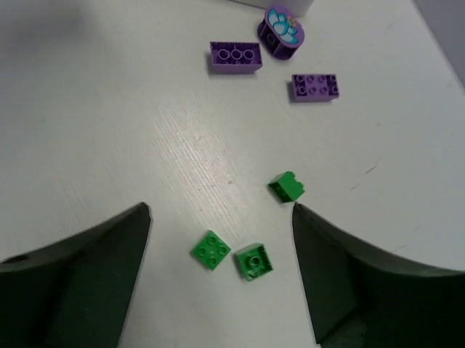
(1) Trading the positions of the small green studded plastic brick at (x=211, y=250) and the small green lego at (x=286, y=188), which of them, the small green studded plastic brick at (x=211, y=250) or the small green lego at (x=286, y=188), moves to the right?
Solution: the small green studded plastic brick
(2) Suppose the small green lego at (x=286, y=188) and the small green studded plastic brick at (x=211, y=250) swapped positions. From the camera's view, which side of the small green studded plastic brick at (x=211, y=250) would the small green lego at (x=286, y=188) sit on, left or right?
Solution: left
